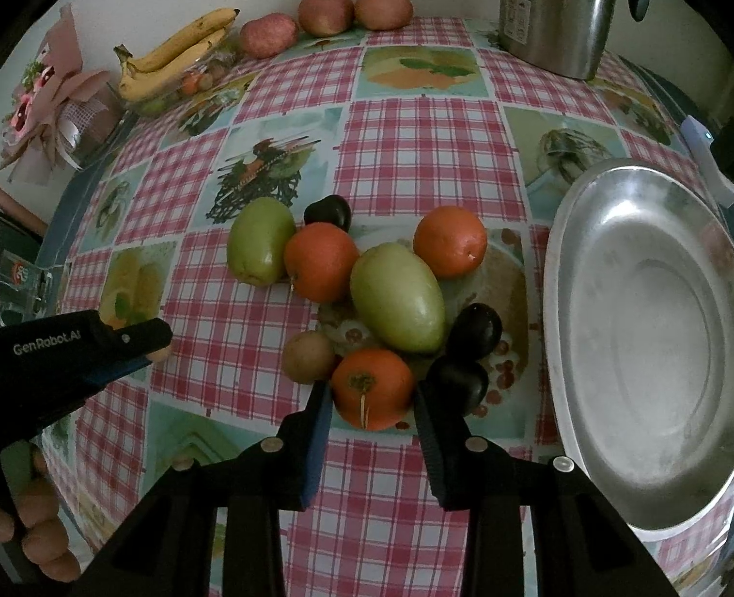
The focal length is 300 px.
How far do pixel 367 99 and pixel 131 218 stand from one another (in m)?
0.262

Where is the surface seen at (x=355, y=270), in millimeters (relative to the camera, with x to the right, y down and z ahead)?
(-5, -12, 126)

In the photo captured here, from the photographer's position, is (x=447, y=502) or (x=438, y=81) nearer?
(x=447, y=502)

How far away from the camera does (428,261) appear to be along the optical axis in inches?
5.28

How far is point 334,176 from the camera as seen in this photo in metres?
0.189

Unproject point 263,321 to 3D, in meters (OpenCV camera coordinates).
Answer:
(-0.060, 0.013, 0.165)

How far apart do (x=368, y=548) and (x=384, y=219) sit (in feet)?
0.599

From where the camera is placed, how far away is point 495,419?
127 mm

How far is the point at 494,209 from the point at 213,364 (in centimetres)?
19.4

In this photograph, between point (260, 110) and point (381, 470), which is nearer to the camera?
point (381, 470)

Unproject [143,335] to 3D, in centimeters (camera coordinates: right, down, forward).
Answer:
(-12.6, 1.9, 13.1)

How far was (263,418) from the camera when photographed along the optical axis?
147 mm

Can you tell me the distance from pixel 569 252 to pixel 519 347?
0.057 m

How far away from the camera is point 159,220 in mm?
217

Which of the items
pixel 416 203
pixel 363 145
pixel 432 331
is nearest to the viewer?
pixel 432 331

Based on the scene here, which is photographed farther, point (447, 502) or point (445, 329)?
point (445, 329)

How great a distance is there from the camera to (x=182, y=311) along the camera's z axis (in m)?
0.180

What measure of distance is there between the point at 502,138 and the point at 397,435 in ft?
0.672

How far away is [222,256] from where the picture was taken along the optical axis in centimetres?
18.7

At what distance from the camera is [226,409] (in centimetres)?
15.2

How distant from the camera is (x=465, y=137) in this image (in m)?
0.181

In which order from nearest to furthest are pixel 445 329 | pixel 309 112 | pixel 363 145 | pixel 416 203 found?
pixel 445 329 < pixel 416 203 < pixel 363 145 < pixel 309 112

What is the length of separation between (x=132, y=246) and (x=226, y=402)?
0.192 meters
